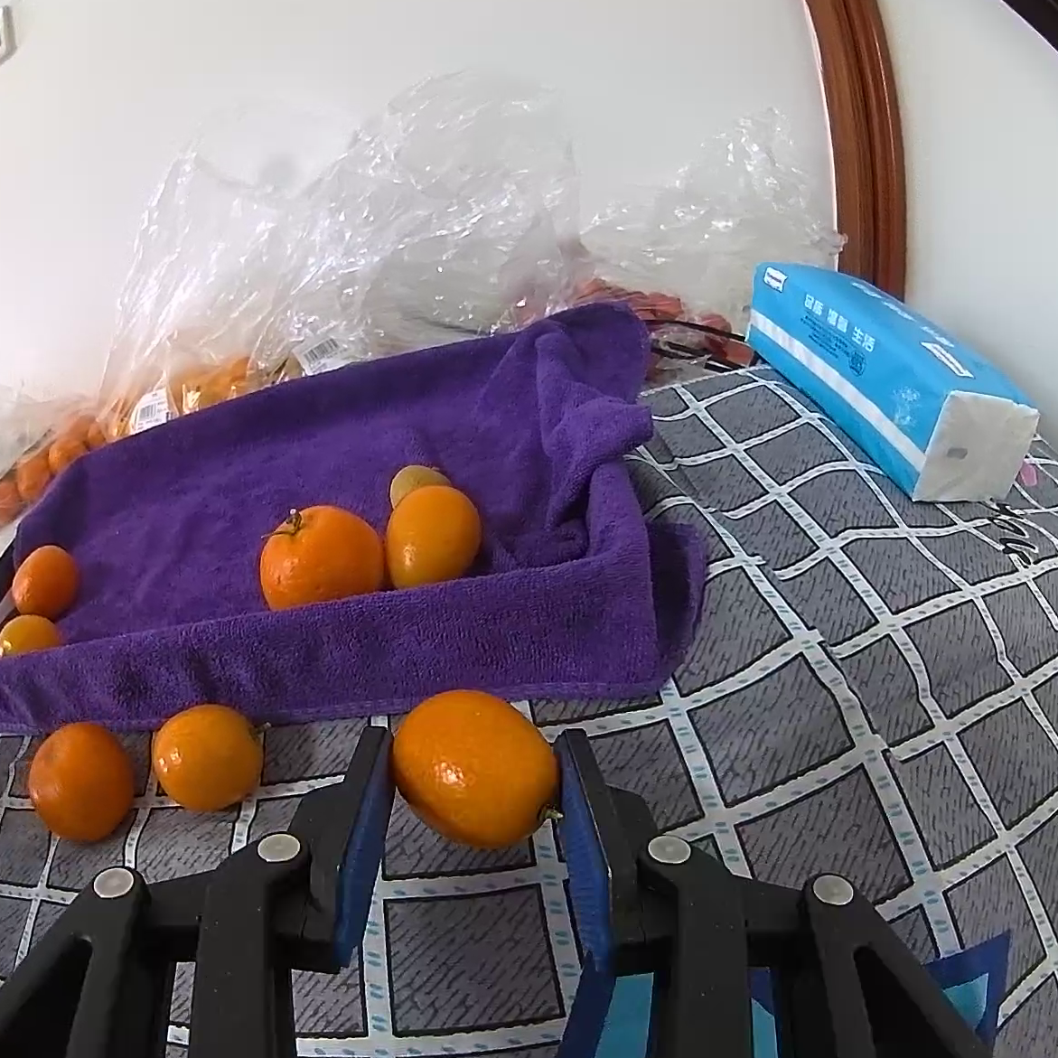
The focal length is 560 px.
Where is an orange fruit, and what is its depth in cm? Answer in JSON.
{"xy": [475, 772], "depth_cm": 9.9}
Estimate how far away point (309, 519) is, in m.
0.171
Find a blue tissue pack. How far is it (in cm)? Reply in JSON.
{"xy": [927, 409], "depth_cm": 14.9}
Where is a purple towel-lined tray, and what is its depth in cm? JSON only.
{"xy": [576, 601], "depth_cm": 13.9}
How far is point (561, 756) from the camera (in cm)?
10.6
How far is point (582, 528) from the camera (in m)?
0.181
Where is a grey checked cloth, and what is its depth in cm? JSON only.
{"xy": [927, 703], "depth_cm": 11.7}
